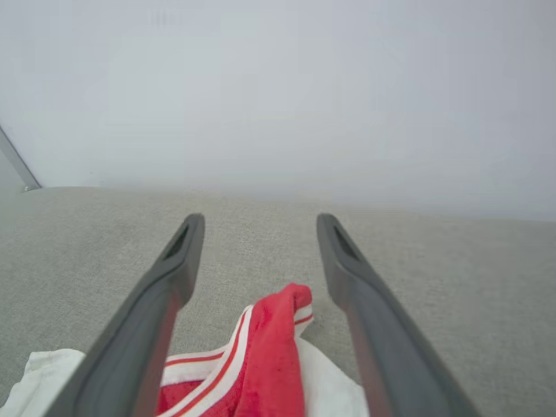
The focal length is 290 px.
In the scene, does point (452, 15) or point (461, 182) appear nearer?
point (452, 15)

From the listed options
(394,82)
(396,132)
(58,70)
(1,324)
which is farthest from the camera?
(58,70)

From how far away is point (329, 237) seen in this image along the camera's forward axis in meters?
0.093

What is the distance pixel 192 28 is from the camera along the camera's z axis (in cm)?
45.7

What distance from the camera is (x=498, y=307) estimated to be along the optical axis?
0.242 m

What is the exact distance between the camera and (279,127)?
520 mm

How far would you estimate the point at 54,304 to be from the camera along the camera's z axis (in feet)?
0.901

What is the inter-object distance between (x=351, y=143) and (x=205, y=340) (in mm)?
400

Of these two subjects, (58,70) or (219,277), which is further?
(58,70)

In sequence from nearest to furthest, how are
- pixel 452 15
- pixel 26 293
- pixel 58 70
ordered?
pixel 26 293, pixel 452 15, pixel 58 70

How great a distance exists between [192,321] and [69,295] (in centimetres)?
15.3

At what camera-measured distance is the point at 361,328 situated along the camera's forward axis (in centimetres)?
6.9

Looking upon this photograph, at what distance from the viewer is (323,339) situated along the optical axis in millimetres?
228

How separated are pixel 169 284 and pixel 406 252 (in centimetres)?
28.1

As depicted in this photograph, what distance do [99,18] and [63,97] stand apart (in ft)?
0.763

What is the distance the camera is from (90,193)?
509 millimetres

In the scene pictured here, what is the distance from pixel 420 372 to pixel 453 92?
1.562 feet

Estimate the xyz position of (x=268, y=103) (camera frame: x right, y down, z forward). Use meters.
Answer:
(-0.018, -0.187, 0.500)

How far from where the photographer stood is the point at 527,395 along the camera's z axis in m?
0.187

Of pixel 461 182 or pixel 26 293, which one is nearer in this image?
pixel 26 293

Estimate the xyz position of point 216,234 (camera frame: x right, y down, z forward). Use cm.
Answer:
(-7.8, 3.3, 35.0)

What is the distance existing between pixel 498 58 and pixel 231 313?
46.9cm

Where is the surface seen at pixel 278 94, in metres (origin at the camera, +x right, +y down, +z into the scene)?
(0.001, -0.197, 0.485)
